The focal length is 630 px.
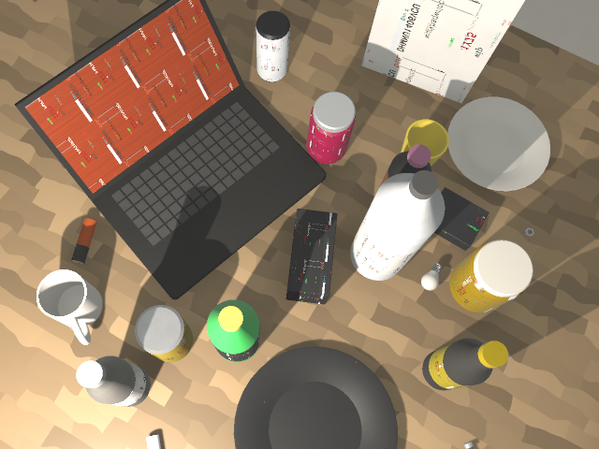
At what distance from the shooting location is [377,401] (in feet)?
3.05

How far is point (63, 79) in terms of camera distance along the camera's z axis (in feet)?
2.90

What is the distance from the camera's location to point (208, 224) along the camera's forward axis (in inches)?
39.36

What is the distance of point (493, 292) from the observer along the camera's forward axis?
87.5 centimetres

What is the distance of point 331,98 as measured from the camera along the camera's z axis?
0.94 metres

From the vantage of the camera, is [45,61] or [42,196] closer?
[42,196]

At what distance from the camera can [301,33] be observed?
1130mm

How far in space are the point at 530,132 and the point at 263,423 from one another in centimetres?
65.0

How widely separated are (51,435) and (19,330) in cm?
16.5

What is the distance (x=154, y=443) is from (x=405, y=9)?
2.395 feet

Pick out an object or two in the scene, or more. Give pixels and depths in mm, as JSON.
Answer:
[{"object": "laptop", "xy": [171, 143], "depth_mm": 1038}, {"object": "bottle", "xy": [463, 363], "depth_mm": 800}, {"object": "can", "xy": [164, 333], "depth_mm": 836}]

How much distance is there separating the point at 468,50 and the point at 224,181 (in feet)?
1.41

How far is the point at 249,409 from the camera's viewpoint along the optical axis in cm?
91.7

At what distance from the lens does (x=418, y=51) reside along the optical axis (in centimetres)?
101.8

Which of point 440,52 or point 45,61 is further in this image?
point 45,61

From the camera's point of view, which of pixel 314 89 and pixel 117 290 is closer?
pixel 117 290

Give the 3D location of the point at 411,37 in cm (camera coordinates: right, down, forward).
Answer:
(17.5, -29.3, 99.4)

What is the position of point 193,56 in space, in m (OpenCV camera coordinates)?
(-0.168, -0.266, 0.992)
